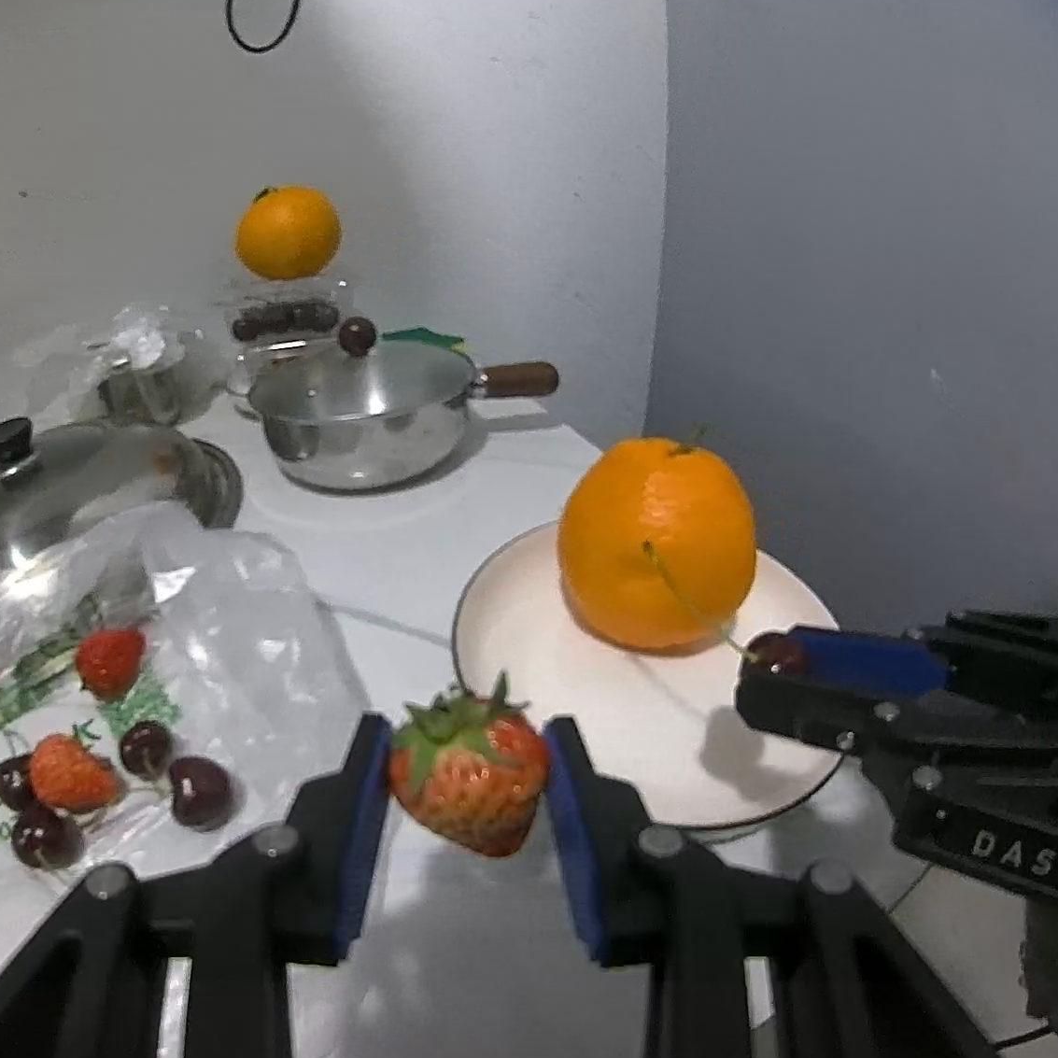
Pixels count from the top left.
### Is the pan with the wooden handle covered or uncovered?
Covered with a lid

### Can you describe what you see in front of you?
A gripper holds a strawberry over a white surface with a plate holding an orange, a second gripper holding a cherry, more fruit on a clear plastic bag, and metal cookware behind.

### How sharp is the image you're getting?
It is somewhat soft and grainy, though the main objects are still easy to make out.

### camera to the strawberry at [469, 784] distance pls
10.0cm

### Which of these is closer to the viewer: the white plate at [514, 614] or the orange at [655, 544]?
The orange

